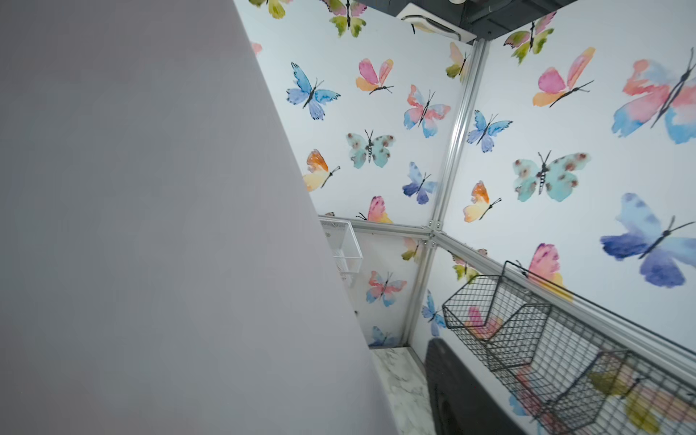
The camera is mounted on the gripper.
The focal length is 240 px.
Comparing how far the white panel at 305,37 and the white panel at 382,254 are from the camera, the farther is the white panel at 382,254.
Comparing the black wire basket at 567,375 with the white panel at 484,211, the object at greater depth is the white panel.
